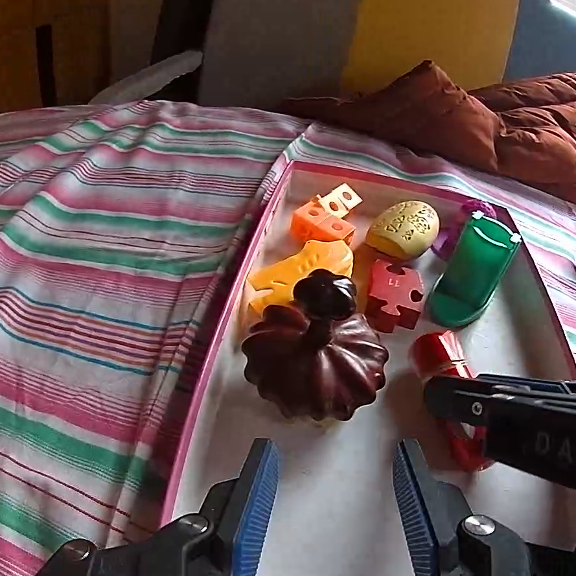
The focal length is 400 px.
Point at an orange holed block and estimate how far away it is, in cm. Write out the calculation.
Location: (312, 224)
Endpoints: (291, 220), (349, 222)
Apparent size = sqrt((349 - 291)^2 + (222 - 220)^2) = 58 px
True size ≈ 3.9 cm
Depth = focal length * true size / apparent size = 400 * 3.9 / 58 = 26.9 cm
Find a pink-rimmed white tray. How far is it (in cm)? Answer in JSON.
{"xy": [334, 554], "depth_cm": 14.4}
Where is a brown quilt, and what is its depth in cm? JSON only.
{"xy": [554, 133], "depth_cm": 43.3}
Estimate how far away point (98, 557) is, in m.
0.065
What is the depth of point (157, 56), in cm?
84.0
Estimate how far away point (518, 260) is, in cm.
27.4
